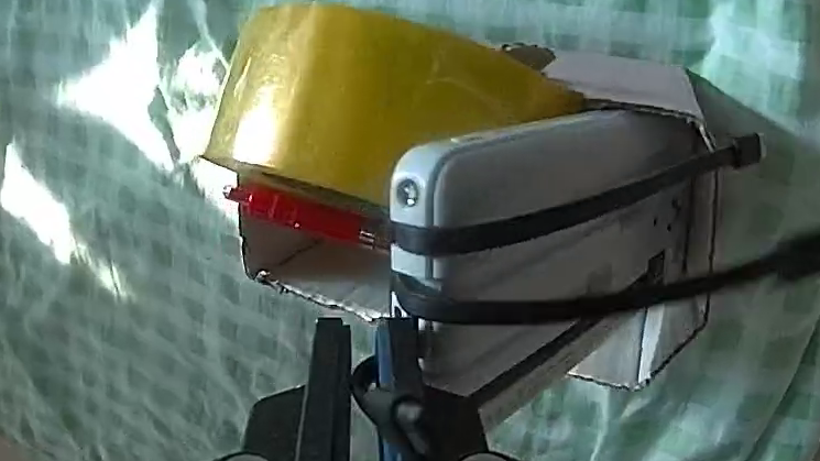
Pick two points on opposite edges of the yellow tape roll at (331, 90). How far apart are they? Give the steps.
Real size ≈ 4.4 cm
Edge pixels: (373, 205), (421, 25)
Size in the image = √((421 - 373)² + (205 - 25)²) = 186 px
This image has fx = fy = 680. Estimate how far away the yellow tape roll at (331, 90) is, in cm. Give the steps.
Distance from the camera = focal length × real size / size in the image = 680 × 4.4 / 186 = 16.1 cm
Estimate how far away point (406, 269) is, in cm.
13.4
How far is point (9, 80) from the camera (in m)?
0.44
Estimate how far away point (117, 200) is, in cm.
41.0
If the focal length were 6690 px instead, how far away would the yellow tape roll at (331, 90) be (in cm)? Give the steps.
Distance from the camera = focal length × real size / size in the image = 6690 × 4.4 / 186 = 158.3 cm
